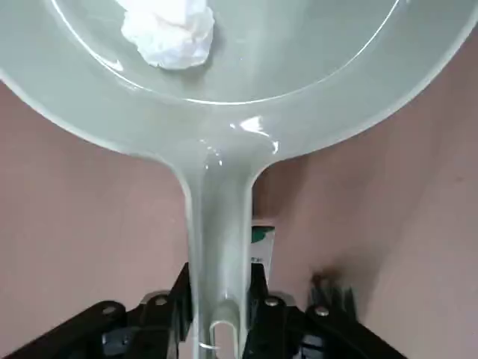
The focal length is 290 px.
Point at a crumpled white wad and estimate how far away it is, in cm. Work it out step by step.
Position in the image: (170, 31)
Endpoints: (122, 35), (212, 35)
Size in the image = 212 - 122 = 90 px
Actual size: about 5.0 cm
Depth = focal length * actual size / size in the image = 290 * 5.0 / 90 = 16.1 cm
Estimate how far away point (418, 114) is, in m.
0.174
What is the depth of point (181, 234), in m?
0.219
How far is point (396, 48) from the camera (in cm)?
14.0
